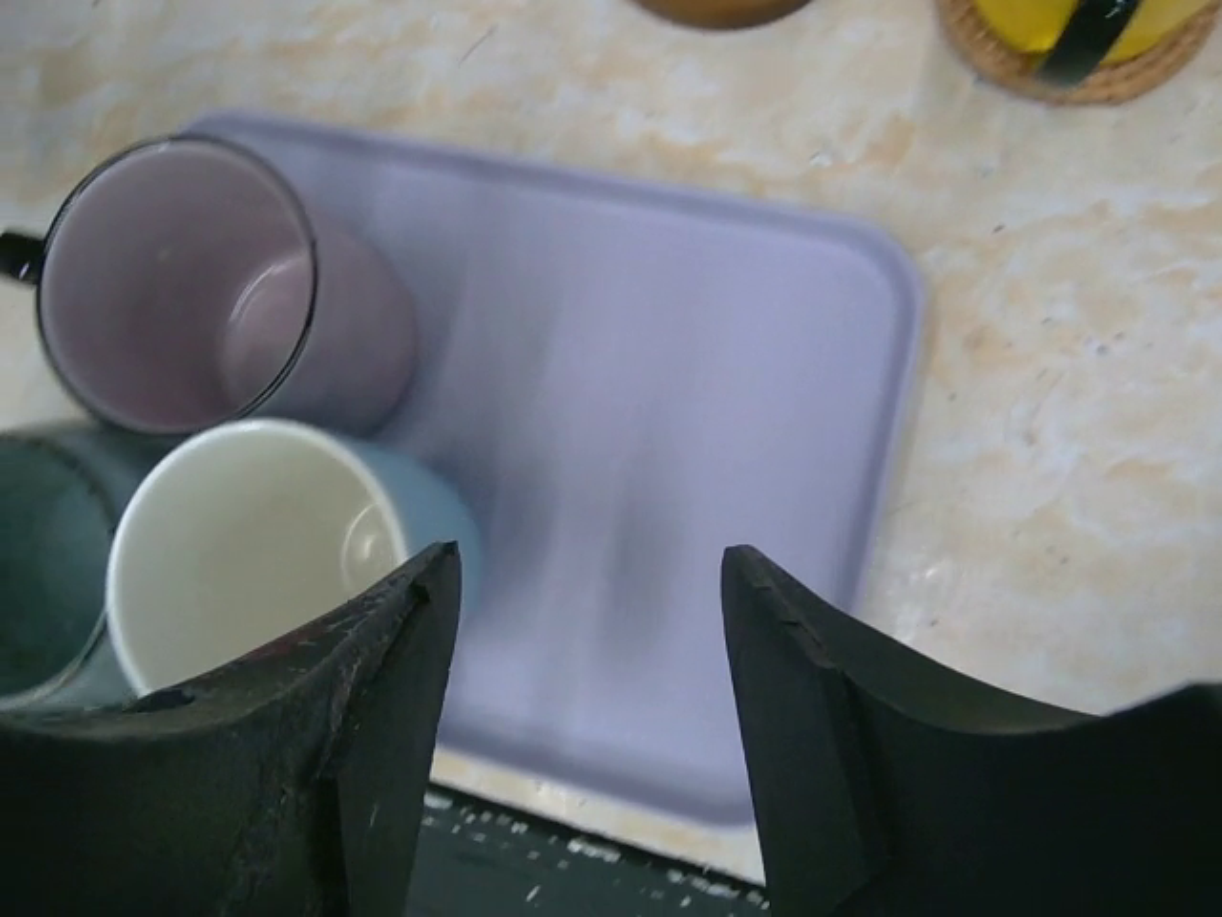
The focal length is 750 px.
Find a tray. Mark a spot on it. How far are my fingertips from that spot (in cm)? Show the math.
Where the fingertips would meet: at (592, 566), depth ~ 14.9 cm
Tray: at (650, 440), depth ~ 27.8 cm
Forward = object depth - fingertip depth = 27.8 - 14.9 = 12.9 cm
Right of the fingertips ~ 1.8 cm
Down from the fingertips ~ -2.9 cm
Total distance = sqrt(forward**2 + right**2 + down**2) = sqrt(12.9**2 + 1.8**2 + (-2.9)**2) = 13.3 cm
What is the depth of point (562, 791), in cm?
27.6
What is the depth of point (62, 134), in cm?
32.0
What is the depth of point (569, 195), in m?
0.29
